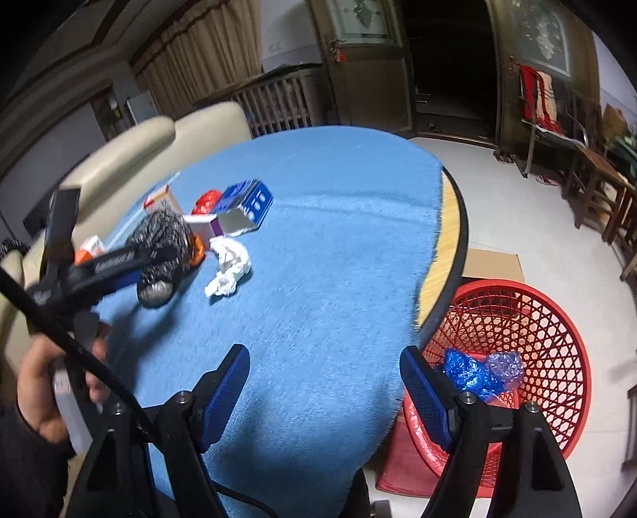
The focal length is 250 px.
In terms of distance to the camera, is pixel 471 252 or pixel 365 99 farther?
pixel 365 99

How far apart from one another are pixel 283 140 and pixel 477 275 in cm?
57.2

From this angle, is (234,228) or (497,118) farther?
(497,118)

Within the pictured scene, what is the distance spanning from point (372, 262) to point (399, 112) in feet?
7.377

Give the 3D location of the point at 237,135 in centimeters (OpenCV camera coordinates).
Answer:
(-35.7, -61.2, 86.2)

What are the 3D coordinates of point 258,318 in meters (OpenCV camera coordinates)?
(-0.057, 0.035, 0.213)

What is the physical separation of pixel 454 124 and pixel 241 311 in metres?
3.219

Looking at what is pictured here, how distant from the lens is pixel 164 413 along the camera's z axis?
0.062 m

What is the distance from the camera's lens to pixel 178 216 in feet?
0.847

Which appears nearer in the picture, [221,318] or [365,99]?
[221,318]

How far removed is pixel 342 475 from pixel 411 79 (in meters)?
2.563

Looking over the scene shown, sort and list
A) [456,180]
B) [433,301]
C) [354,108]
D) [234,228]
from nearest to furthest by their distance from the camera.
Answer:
[433,301], [234,228], [456,180], [354,108]

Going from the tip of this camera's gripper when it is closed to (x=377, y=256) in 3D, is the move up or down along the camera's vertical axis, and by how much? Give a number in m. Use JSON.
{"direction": "up", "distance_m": 0.060}

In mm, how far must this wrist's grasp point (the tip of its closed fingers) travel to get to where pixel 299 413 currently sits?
63

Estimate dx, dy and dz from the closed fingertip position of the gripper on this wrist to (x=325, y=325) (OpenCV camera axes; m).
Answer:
(0.001, 0.000, 0.067)

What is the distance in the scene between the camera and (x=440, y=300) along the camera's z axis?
0.187 meters

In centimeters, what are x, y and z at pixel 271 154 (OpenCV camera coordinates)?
(-12.0, -29.9, 52.0)

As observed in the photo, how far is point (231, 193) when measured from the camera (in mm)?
323

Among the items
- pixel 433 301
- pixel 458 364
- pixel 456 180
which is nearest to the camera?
pixel 433 301

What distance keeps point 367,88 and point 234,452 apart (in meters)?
2.136

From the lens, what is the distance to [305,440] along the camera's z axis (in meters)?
0.140

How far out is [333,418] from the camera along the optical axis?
147 mm

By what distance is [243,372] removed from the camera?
0.339 ft

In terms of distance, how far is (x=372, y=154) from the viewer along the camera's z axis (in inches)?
16.11

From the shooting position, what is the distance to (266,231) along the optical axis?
30.1 cm

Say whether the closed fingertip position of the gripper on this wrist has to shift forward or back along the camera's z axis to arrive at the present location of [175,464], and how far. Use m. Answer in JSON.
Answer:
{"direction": "back", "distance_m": 0.087}

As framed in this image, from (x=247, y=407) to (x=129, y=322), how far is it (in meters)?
0.222
